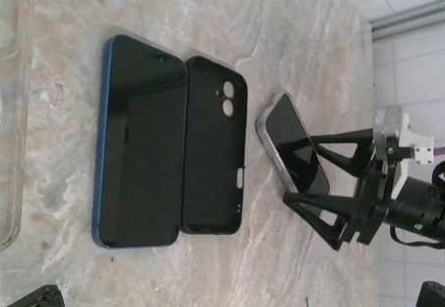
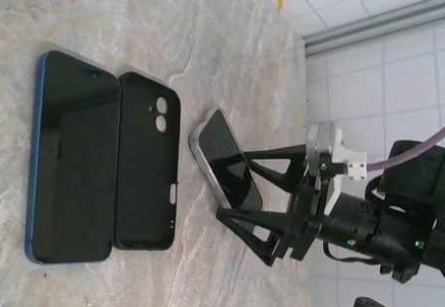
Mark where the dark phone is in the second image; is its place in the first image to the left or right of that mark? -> right
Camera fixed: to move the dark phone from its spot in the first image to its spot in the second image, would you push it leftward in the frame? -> yes
